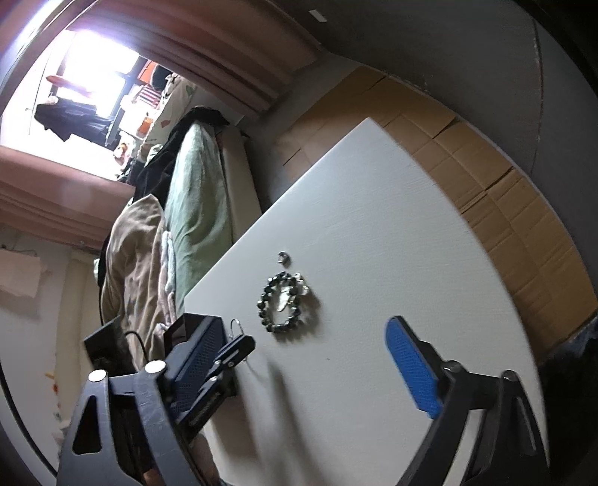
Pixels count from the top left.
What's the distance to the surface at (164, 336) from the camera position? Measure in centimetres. 30.6
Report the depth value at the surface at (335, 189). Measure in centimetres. 21.6
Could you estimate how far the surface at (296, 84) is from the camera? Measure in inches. 46.3
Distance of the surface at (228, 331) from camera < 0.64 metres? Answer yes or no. Yes.
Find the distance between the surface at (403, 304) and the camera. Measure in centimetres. 15.0
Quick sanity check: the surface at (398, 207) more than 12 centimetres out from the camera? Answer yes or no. Yes.
